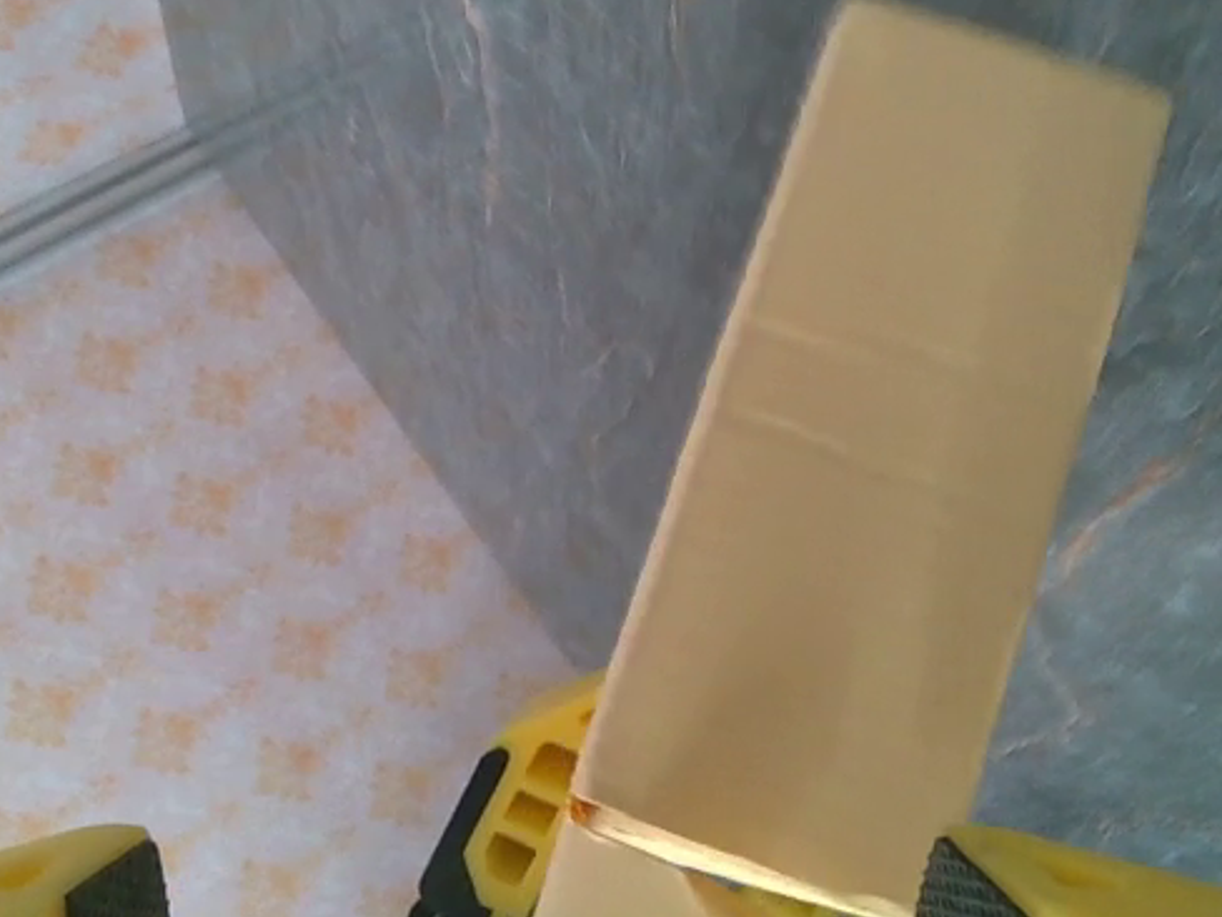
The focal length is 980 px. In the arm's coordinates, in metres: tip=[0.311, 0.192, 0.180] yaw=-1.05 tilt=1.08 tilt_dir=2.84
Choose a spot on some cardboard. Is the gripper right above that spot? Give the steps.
Cardboard: pixel (830, 617)
Spot straight below the gripper: (977, 522)
Error right in the picture ≈ -0.003 m
Error up in the picture ≈ -0.007 m
Picture right, in the arm's axes = (cos(yaw), sin(yaw)) = (cos(-1.05), sin(-1.05)) = (0.498, -0.867)
Picture up, in the arm's axes = (-sin(yaw), cos(yaw)) = (0.867, 0.498)
Move = error right · picture right + error up · picture up = -0.003 · (0.498, -0.867) + (-0.007) · (0.867, 0.498) = (-0.008, -0.001) m
Target = tip + move = (0.311, 0.192) + (-0.008, -0.001) = (0.303, 0.191) m
Distance to move = √((-0.008)² + (-0.001)²) = 0.008 m
Lined up (within 0.02 m)? 0.008 < 0.02, so yes
